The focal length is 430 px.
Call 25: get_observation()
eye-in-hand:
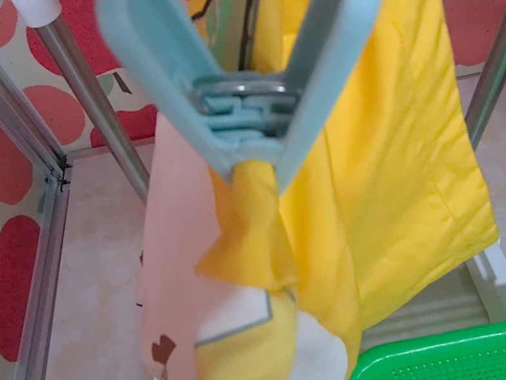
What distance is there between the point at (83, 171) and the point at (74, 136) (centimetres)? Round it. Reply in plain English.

Looks like 6 cm.

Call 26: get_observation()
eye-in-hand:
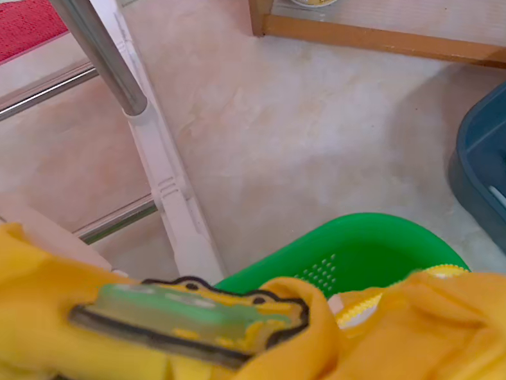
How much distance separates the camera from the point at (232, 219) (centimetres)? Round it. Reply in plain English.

The depth is 40 cm.

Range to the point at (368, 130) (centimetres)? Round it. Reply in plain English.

About 42 cm from the camera.

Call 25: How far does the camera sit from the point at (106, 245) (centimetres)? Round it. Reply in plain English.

Roughly 61 cm.

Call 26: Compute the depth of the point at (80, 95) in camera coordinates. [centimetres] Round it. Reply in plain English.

Depth: 46 cm.

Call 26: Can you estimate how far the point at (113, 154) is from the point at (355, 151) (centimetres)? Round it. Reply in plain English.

They're about 24 cm apart.

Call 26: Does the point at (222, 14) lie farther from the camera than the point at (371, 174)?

Yes

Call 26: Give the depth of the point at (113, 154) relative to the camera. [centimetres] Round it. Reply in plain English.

Around 43 cm.

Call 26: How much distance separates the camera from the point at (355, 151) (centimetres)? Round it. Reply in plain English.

41 cm or so.

